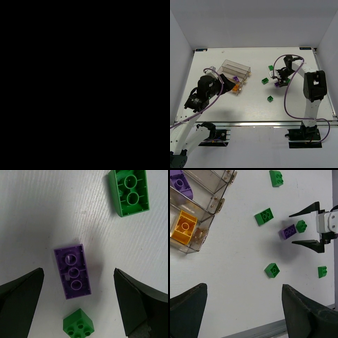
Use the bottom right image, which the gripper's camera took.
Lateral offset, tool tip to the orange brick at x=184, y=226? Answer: Left 0.120 meters.
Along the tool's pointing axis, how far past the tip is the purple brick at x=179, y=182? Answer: 0.247 meters.
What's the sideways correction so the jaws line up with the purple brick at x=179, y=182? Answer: Left 0.135 meters.
